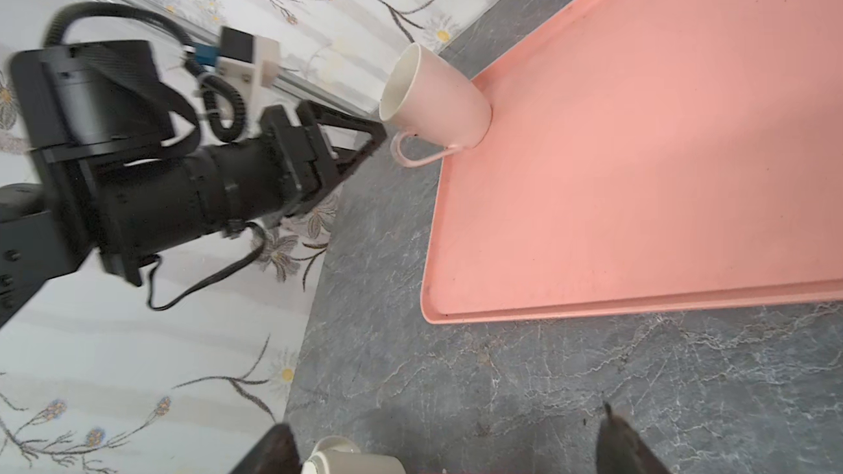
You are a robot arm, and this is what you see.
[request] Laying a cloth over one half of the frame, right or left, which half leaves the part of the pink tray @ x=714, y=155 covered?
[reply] Right
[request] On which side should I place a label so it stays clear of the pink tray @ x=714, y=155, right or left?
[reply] Left
